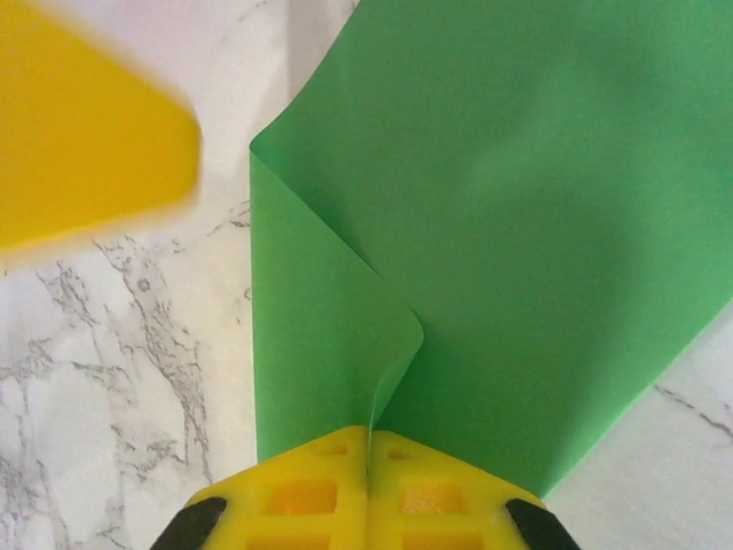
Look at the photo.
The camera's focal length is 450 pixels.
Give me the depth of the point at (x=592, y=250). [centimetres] Looking through the camera, the point at (x=592, y=250) is about 7.8 cm away.
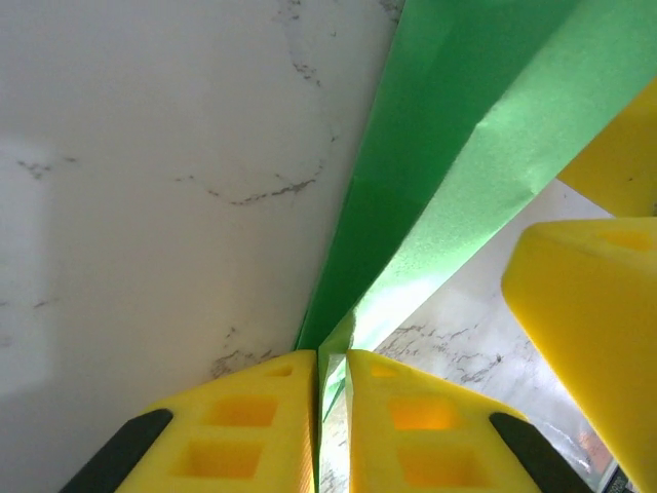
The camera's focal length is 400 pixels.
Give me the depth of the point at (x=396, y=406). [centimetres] Looking through the camera, the point at (x=396, y=406) is about 6.9 cm away.
